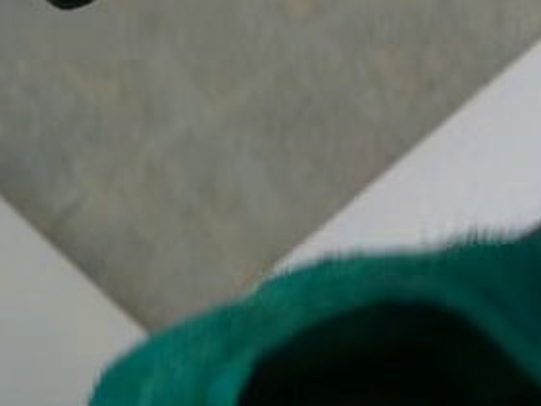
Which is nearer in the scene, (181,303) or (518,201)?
(518,201)

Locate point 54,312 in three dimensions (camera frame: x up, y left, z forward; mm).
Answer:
(-73, 143, 530)

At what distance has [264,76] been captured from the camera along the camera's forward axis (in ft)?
1.83

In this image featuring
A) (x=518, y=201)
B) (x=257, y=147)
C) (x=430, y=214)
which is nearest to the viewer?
(x=518, y=201)

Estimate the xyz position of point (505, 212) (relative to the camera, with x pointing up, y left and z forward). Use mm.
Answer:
(-6, -133, 417)

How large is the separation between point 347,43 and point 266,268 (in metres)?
0.19

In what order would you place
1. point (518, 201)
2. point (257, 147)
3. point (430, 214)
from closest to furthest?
1. point (518, 201)
2. point (430, 214)
3. point (257, 147)

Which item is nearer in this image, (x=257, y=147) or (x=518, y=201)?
(x=518, y=201)

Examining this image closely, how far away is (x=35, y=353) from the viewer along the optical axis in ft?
1.61

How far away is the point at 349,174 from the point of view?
0.59 meters

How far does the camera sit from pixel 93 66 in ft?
1.78

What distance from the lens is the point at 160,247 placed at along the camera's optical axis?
0.59m

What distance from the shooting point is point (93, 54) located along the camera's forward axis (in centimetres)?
54.2

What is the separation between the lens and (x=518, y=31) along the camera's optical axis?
1.862 ft

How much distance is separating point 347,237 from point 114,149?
0.593 feet

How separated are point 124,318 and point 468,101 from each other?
311mm

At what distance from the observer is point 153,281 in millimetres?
598

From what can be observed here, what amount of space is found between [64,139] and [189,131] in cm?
8.8

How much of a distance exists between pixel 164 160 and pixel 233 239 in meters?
0.08

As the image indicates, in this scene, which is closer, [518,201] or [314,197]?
[518,201]

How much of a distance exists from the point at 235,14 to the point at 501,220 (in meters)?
0.25

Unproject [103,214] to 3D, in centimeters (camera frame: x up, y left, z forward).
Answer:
(-0.8, 12.2, 57.8)

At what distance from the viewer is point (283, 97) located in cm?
56.5
